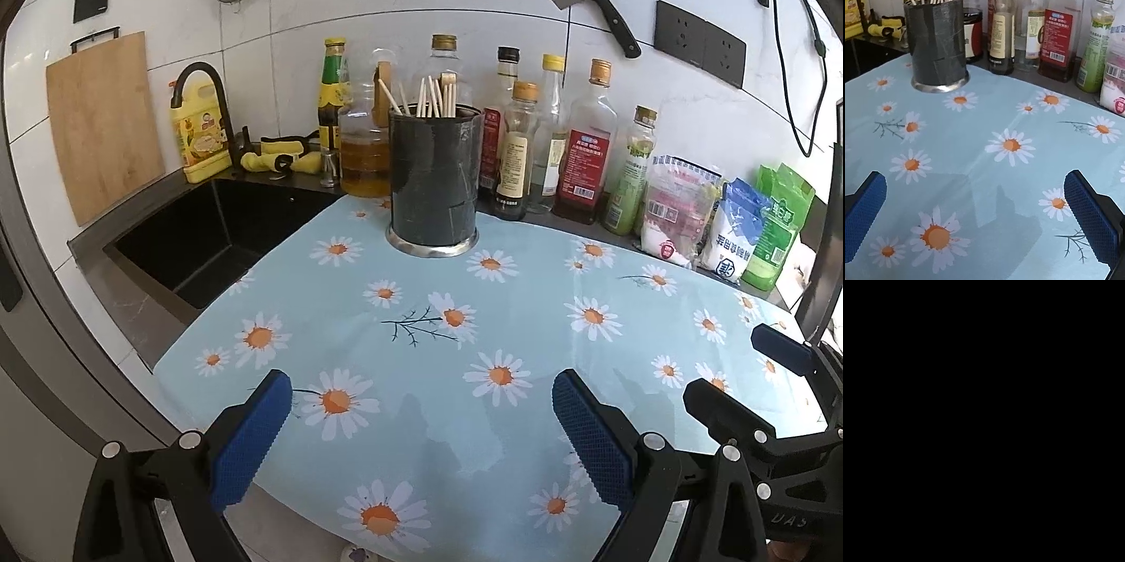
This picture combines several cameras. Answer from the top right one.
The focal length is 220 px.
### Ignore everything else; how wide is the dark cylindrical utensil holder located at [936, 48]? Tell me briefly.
About 10.2 centimeters, judging by the image.

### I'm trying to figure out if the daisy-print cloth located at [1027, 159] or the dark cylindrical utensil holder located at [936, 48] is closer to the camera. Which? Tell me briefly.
Looks like the daisy-print cloth.

